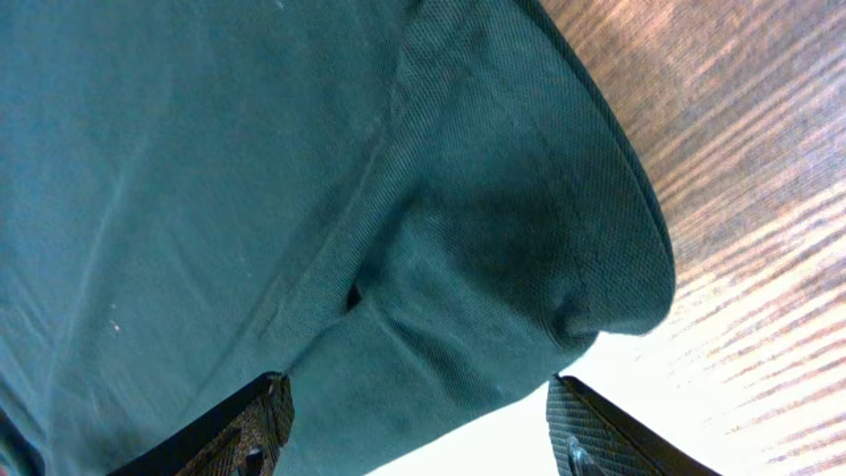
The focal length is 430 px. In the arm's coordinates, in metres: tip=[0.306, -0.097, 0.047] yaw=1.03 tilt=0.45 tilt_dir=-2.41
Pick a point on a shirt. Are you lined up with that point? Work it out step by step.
Shirt: at (528, 238)
Where the gripper would land: (472, 319)
Gap right in the picture ~ 0.014 m
Gap up in the picture ~ 0.026 m
Picture right, in the arm's axes = (cos(yaw), sin(yaw)) = (cos(1.03), sin(1.03)) = (0.515, 0.857)
Picture up, in the arm's axes = (-sin(yaw), cos(yaw)) = (-0.857, 0.515)
Move = gap right * picture right + gap up * picture up = 0.014 * (0.515, 0.857) + 0.026 * (-0.857, 0.515) = (-0.015, 0.025) m
New position = tip + move = (0.306, -0.097) + (-0.015, 0.025) = (0.291, -0.072) m
Length of the move = sqrt((-0.015)**2 + 0.025**2) = 0.029 m
Lined up (within 0.02 m)? 0.029 >= 0.02, so no
